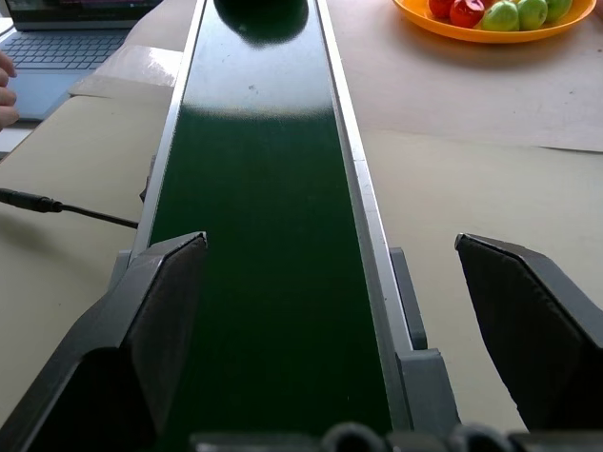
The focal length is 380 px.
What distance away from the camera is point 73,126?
0.309 m

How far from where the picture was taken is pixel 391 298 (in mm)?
125

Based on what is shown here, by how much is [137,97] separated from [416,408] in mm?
330

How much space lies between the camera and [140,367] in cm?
6.1

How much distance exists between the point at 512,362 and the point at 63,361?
0.274 feet

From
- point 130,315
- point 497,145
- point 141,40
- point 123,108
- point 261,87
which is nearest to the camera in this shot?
point 130,315

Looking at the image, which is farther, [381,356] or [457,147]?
[457,147]

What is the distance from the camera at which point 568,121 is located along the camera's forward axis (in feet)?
0.866

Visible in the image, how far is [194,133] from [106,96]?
215mm

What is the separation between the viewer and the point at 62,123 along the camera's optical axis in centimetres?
31.5

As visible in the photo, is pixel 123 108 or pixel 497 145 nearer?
pixel 497 145

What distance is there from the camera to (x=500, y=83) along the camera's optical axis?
0.302 m

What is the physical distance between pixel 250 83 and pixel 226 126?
0.035 metres

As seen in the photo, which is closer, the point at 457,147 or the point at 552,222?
the point at 552,222

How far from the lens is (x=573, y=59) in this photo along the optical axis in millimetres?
320

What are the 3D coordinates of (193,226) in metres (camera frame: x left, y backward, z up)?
(0.043, -0.148, 0.000)

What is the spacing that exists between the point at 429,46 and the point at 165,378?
0.372 m

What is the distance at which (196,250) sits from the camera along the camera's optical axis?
95 mm

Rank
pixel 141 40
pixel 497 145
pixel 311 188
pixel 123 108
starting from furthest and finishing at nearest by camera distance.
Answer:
pixel 141 40
pixel 123 108
pixel 497 145
pixel 311 188

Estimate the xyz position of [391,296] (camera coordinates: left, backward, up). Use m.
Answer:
(-0.030, -0.125, -0.024)

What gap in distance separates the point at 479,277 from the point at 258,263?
75 millimetres

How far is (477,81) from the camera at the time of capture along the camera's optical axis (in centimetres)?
30.6

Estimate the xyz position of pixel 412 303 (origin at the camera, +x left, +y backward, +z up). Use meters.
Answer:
(-0.036, -0.124, -0.026)
